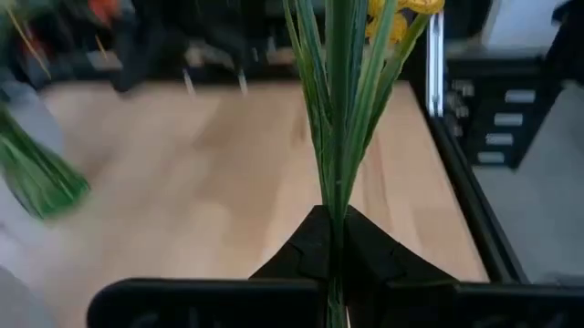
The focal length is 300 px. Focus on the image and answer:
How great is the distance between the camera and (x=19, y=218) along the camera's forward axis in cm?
32.8

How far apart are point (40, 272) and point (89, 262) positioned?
4.3 centimetres

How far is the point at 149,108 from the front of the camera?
516 mm

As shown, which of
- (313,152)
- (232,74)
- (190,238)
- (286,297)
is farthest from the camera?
(232,74)

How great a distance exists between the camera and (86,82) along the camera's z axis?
2.054 ft

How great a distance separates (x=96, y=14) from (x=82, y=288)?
0.893ft

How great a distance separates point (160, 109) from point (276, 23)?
447 millimetres

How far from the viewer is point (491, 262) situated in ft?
0.816

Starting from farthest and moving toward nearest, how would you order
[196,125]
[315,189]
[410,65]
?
[410,65]
[196,125]
[315,189]

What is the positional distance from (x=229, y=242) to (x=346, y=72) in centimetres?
23.4

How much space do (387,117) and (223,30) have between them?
0.263 meters

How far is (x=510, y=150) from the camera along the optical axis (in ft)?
1.840

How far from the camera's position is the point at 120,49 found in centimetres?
28.4

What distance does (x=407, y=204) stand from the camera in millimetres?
308

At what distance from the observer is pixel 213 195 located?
337 millimetres

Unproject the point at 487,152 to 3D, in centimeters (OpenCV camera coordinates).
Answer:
(37.6, -2.9, 57.1)

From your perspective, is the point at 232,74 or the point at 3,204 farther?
the point at 232,74

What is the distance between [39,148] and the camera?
1.001 ft

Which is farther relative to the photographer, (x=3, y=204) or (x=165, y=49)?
(x=3, y=204)

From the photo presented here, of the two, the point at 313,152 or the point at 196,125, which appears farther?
the point at 196,125

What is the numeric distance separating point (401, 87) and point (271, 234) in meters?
0.374

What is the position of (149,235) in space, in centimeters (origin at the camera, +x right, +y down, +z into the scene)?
(-14.8, 6.9, 29.8)

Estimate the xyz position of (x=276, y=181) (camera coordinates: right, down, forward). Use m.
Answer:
(-0.022, 0.017, 0.349)
